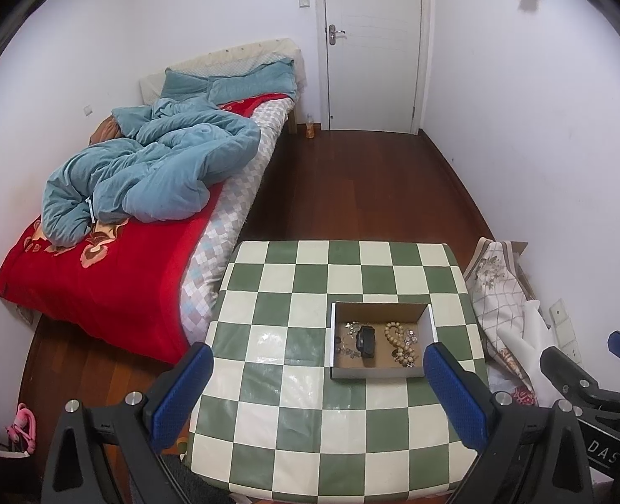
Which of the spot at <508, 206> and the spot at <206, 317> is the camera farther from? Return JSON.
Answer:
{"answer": "spot at <508, 206>"}
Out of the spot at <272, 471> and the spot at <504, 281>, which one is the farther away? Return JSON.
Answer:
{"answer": "spot at <504, 281>"}
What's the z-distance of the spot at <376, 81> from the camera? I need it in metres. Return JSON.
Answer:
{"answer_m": 1.846}
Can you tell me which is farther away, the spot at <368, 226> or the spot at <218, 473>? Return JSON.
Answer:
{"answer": "spot at <368, 226>"}
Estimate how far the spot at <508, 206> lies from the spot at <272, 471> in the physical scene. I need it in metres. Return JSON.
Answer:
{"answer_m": 1.380}
